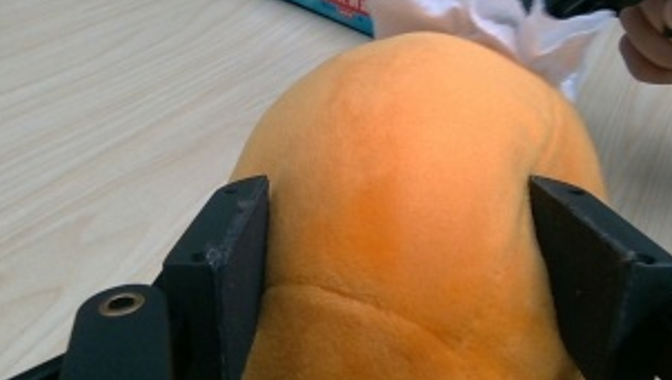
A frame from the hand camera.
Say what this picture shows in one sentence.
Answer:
A close-up of a rounded, plush-like orange object between the black jaws of a gripper, over a light wood-grain surface.
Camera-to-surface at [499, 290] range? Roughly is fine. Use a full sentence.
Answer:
The z-distance from the camera to the surface at [499, 290] is 0.08 m.
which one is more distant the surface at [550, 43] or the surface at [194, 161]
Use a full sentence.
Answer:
Of the surface at [550, 43] and the surface at [194, 161], the one with the larger depth is the surface at [194, 161].
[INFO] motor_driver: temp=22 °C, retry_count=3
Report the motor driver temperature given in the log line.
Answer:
The motor driver temperature is 22 °C.
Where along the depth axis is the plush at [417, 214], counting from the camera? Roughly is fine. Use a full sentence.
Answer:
Seen from the camera, the plush at [417, 214] lies at a depth of 0.08 m.
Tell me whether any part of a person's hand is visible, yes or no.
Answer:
Yes, part of a hand is visible in the upper right corner.
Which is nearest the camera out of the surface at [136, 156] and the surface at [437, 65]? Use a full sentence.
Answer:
Weighing the surface at [136, 156] against the surface at [437, 65] for camera distance, the nearer is the surface at [437, 65].
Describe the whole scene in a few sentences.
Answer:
A soft, fuzzy orange object with a curved seam sits between two black gripper jaws, filling the middle of the view. Beneath it is a pale surface with a wood-grain pattern. Behind it are some crumpled white material, part of a blue item with red markings, and part of a person's hand at the upper right.
